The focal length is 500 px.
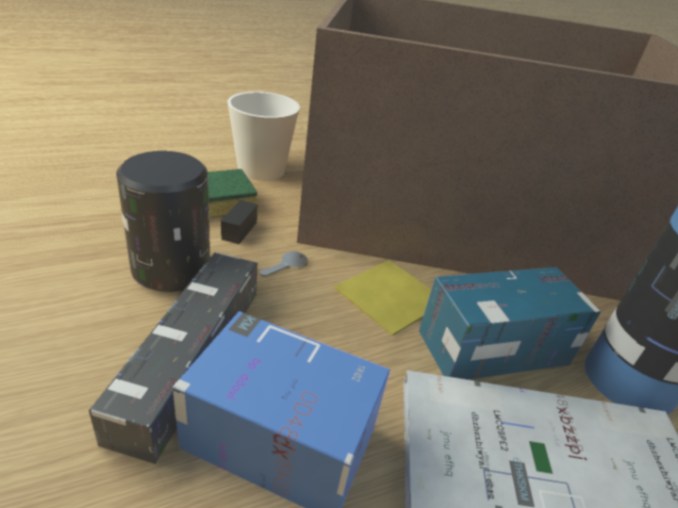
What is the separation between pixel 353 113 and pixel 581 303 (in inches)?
10.10

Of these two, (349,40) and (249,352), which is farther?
(349,40)

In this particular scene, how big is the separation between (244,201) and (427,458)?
1.120 feet

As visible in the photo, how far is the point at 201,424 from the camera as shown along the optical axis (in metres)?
0.307

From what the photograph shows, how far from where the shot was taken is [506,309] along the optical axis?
39.7cm

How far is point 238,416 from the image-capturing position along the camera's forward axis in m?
0.287

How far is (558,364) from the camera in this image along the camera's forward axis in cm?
44.2

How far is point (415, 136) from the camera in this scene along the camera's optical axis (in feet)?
1.528

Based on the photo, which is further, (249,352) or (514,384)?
(514,384)

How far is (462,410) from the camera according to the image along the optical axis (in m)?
0.373

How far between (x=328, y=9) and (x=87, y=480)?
167.1 centimetres

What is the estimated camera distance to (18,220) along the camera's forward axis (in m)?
0.519

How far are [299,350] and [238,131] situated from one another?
37.0 centimetres

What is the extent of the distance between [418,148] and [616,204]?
195 millimetres

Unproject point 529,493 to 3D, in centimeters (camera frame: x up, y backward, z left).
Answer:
(-15.6, -32.5, -12.4)

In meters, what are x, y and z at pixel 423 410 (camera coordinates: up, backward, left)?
(-0.115, -0.369, -0.062)

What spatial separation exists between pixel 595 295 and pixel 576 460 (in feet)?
0.786

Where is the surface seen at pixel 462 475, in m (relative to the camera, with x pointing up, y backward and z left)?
(-0.146, -0.330, -0.081)

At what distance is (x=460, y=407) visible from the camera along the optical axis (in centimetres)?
37.5

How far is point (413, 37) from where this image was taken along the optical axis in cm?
65.4
